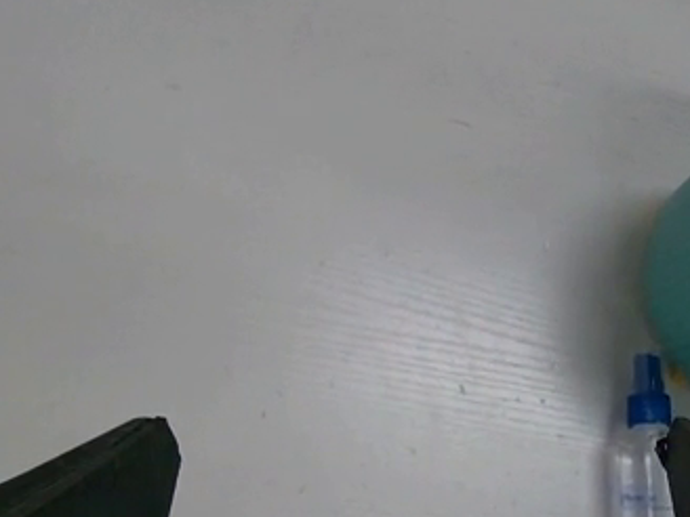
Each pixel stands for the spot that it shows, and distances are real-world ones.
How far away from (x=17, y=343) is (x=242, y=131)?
5.79 inches

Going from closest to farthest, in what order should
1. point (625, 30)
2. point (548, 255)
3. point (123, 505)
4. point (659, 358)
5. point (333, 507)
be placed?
point (123, 505), point (333, 507), point (659, 358), point (548, 255), point (625, 30)

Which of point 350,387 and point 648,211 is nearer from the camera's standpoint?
point 350,387

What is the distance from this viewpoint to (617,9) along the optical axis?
0.503 m

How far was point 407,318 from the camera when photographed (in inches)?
16.27

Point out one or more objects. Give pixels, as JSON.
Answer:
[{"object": "blue-capped clear pen", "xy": [640, 513]}]

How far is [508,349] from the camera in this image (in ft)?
1.367

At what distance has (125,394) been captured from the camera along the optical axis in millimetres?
380

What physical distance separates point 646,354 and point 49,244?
295mm

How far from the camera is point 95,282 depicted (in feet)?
1.294

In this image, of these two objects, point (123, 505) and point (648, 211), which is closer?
point (123, 505)

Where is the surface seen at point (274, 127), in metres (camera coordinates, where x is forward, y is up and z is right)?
(0.436, 0.066, -0.034)

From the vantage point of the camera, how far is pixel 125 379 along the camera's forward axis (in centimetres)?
38.2

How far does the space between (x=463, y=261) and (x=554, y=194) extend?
7.0 cm

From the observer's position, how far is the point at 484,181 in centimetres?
44.7

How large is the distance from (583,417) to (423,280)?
0.359ft

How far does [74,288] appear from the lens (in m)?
0.392

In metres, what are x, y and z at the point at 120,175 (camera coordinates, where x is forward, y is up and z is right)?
(0.414, 0.038, -0.105)
